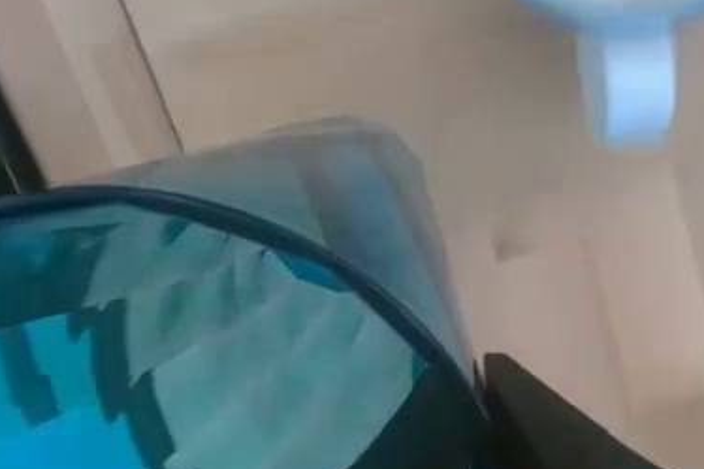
**Question:** If this photo were flipped vertically, which side would the white handle be on, right or left?
**Answer:** right

**Question:** If this photo were printed mirror-reversed across a two-page spread, which page would the white handle be on, left or right?
**Answer:** left

